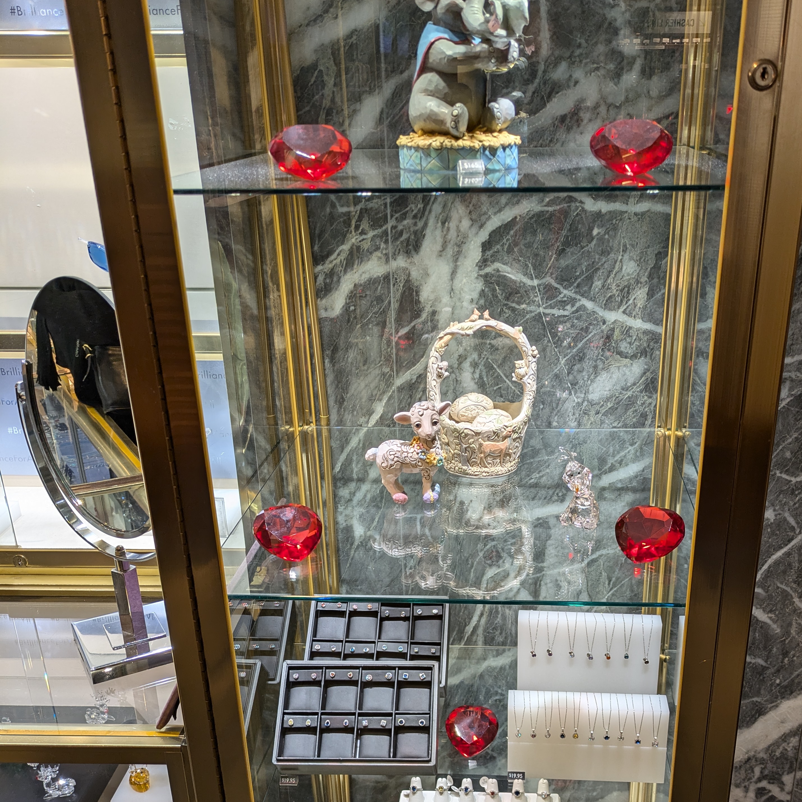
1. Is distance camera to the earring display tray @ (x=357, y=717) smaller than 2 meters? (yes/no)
Yes
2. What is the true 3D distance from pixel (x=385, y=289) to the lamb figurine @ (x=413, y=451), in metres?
Close to 0.169 meters.
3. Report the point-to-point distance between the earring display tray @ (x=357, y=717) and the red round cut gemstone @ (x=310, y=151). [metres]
0.480 meters or so.
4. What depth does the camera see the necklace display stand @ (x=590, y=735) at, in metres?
Its depth is about 1.119 meters.
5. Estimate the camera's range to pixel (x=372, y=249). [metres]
1.149 meters from the camera.
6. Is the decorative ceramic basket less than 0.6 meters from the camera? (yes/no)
No
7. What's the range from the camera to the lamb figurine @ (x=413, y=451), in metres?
About 1.095 meters from the camera.
